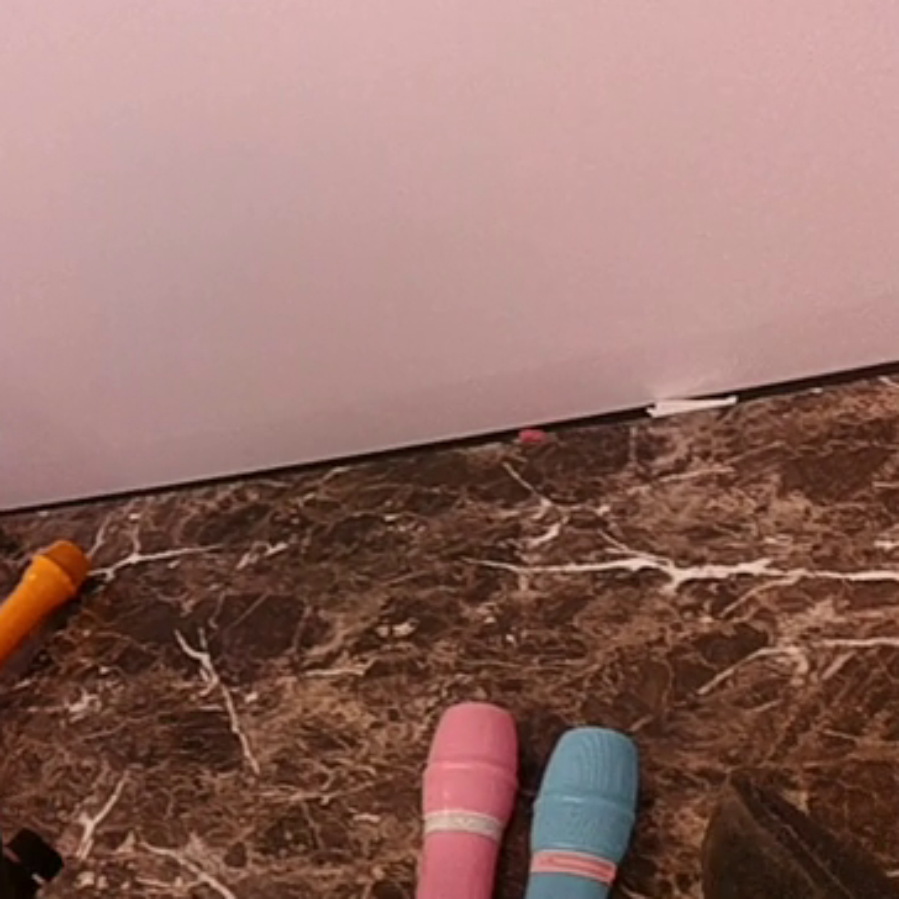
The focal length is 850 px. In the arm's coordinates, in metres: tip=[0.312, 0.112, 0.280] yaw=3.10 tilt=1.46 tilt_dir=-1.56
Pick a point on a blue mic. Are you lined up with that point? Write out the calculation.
Blue mic: pixel (584, 813)
Going straight down, the gripper lands: below the picture
Gap right in the picture: about -0.004 m
Gap up in the picture: about 0.129 m
Picture right, in the arm's axes = (cos(yaw), sin(yaw)) = (cos(3.10), sin(3.10)) = (-0.999, 0.042)
Picture up, in the arm's axes = (-sin(yaw), cos(yaw)) = (-0.042, -0.999)
Move = gap right * picture right + gap up * picture up = -0.004 * (-0.999, 0.042) + 0.129 * (-0.042, -0.999) = (-0.001, -0.129) m
New position = tip + move = (0.312, 0.112) + (-0.001, -0.129) = (0.311, -0.017) m
Distance to move = sqrt((-0.001)^2 + (-0.129)^2) = 0.129 m
Lined up (within 0.02 m)? 0.129 >= 0.02, so no
